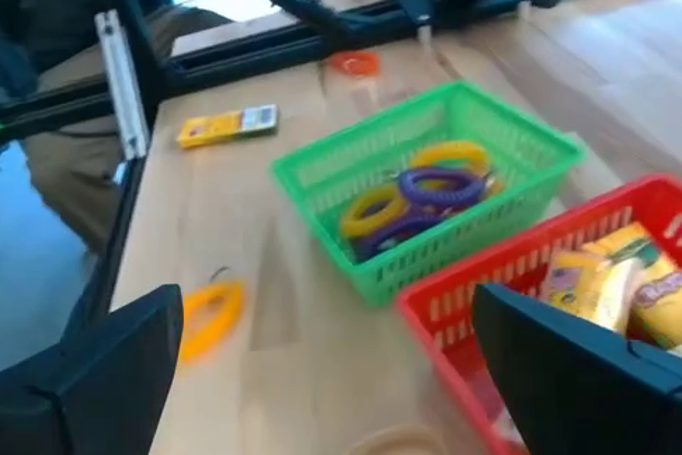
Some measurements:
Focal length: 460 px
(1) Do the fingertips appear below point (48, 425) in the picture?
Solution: nope
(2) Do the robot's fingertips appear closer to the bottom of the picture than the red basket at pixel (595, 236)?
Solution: yep
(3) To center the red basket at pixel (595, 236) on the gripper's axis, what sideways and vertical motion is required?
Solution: right by 142 millimeters / down by 32 millimeters
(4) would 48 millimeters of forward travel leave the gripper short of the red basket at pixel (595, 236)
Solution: yep
